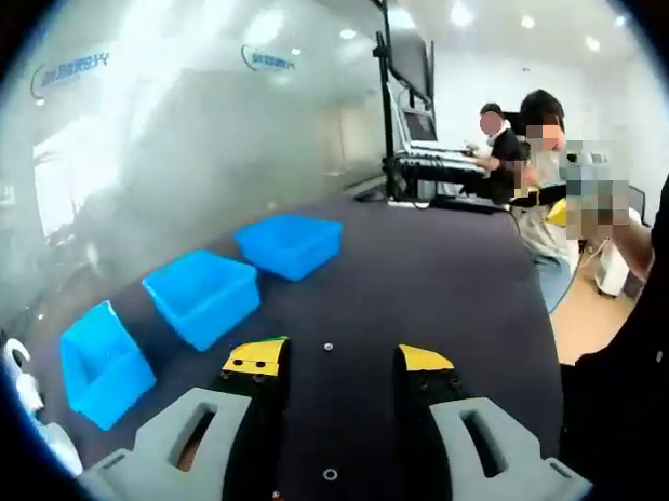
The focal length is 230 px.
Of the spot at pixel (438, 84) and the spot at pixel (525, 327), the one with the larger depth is the spot at pixel (438, 84).
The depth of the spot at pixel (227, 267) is 298 millimetres.
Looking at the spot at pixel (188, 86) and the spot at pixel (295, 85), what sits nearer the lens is the spot at pixel (188, 86).
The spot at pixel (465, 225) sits 467 millimetres from the camera.
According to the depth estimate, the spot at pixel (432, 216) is 536 millimetres from the camera.
